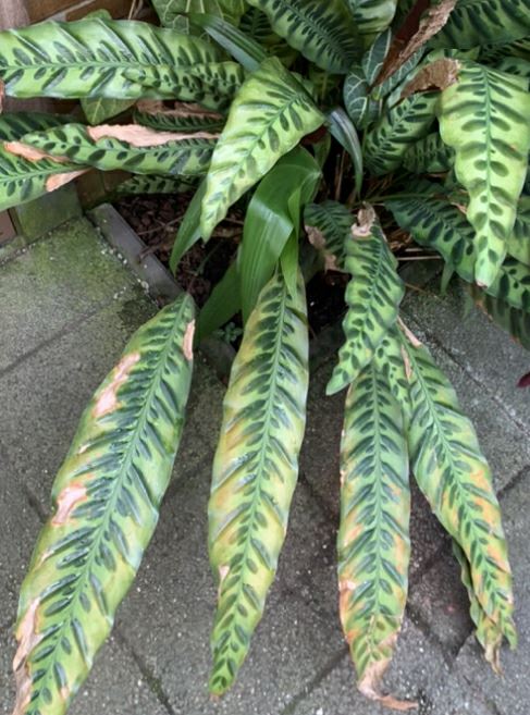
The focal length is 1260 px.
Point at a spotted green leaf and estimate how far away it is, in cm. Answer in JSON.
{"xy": [255, 470], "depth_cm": 89.0}
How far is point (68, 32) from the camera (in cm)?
89.0
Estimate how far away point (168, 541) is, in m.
0.99
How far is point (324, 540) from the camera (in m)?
1.01
